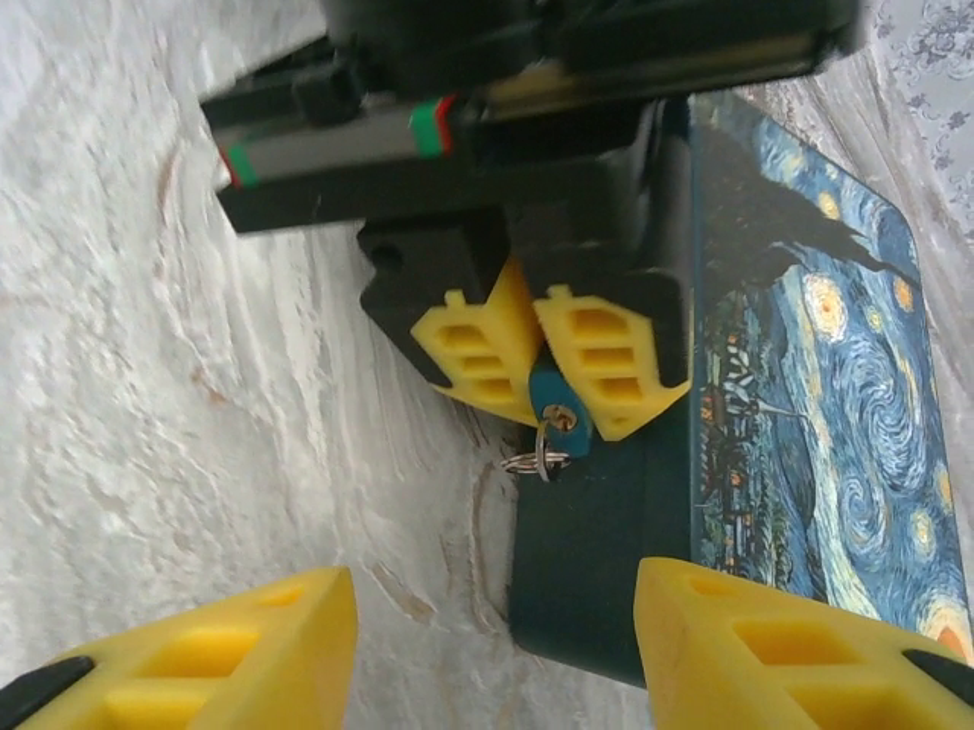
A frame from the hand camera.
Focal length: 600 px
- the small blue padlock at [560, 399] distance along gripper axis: 45 mm
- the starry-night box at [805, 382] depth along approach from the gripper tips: 79 mm
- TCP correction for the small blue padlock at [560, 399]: Right 14 mm, up 9 mm
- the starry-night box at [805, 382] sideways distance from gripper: Right 87 mm
